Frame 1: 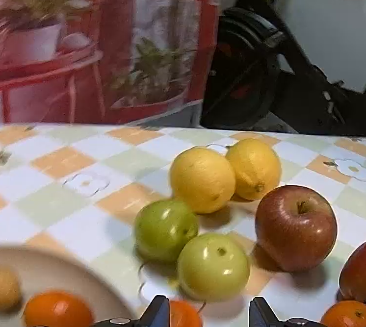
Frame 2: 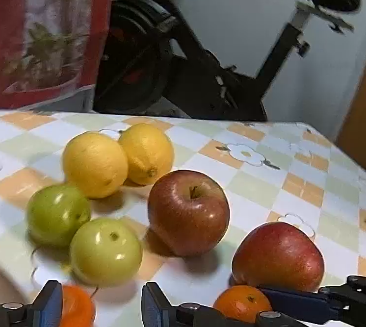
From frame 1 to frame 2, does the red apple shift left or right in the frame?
left
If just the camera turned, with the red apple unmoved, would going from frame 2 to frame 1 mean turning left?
yes
